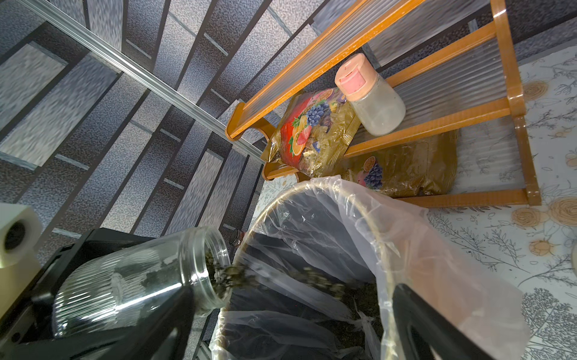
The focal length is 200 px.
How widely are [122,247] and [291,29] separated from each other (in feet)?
1.667

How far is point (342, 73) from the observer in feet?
0.930

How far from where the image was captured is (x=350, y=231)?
17.9 centimetres

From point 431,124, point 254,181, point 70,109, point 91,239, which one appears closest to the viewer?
point 91,239

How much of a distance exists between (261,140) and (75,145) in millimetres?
589

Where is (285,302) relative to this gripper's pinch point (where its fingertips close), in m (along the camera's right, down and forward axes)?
(-0.009, 0.122, 0.212)

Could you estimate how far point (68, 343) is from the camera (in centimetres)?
13.3

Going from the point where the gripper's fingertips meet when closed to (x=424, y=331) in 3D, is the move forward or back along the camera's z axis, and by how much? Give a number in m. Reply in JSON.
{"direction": "back", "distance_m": 0.019}

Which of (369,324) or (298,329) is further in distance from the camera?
(369,324)

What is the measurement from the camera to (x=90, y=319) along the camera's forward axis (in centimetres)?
14.6

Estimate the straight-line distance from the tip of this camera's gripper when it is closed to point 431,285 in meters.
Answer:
0.091

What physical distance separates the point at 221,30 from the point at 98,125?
46.9 centimetres

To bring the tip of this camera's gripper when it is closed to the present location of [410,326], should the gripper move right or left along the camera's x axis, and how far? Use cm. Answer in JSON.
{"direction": "right", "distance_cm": 5.0}

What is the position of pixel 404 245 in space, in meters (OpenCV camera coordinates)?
(0.076, 0.040, 0.136)

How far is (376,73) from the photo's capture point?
277mm

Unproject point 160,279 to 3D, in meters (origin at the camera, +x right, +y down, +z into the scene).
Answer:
(-0.103, 0.072, 0.158)

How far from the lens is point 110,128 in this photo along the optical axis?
0.635 metres

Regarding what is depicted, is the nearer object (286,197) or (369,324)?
(286,197)

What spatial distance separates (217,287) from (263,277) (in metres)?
0.135

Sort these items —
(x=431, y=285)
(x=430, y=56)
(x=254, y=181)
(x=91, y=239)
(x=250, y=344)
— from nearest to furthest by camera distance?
(x=431, y=285) < (x=91, y=239) < (x=250, y=344) < (x=430, y=56) < (x=254, y=181)

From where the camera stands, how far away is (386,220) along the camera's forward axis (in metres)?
0.150

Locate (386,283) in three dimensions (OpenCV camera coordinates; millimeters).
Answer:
(59, 59, 125)

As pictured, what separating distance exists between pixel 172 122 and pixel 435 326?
2.903ft

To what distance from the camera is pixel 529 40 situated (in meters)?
0.365

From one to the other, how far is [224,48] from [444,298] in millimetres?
660

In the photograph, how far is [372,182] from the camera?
43.7 centimetres
